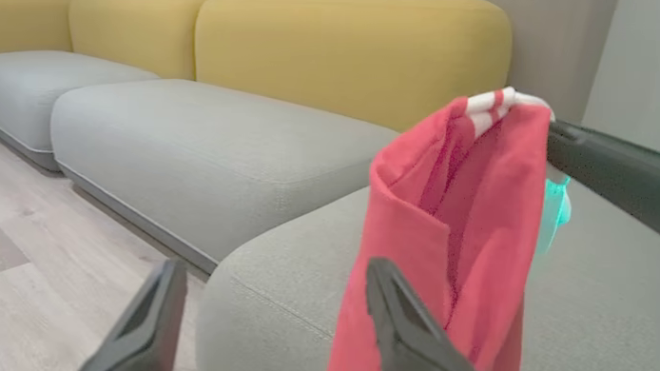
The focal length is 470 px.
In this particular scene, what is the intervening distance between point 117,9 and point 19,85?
678 millimetres

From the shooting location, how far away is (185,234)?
107.9 cm

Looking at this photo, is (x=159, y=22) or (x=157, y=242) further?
(x=159, y=22)

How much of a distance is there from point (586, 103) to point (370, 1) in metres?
0.701

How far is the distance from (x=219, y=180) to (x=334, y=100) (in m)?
0.599

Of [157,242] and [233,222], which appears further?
[157,242]

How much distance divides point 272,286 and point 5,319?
758 mm

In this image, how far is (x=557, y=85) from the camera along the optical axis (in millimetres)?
1285

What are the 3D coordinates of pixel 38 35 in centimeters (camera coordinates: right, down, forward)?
(-155.0, -80.3, 237.9)

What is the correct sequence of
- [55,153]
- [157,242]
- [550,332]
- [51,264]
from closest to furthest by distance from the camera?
[550,332], [51,264], [157,242], [55,153]

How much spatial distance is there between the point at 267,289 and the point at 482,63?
36.32 inches

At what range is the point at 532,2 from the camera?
1281mm

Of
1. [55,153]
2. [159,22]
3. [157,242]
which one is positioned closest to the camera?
[157,242]

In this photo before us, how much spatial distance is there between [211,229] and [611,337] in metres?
0.753

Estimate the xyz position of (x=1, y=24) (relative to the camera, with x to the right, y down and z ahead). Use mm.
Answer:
(-1671, -828, 2251)

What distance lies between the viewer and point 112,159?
125.2 centimetres

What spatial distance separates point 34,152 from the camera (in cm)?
163.8

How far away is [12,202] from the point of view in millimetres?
1453

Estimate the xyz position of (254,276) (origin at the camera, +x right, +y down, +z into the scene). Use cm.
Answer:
(-9.6, 11.4, 57.7)

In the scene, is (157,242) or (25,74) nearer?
(157,242)

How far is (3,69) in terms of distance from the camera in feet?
5.996

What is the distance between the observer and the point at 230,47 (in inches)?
67.76

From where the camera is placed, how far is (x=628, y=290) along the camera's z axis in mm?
566
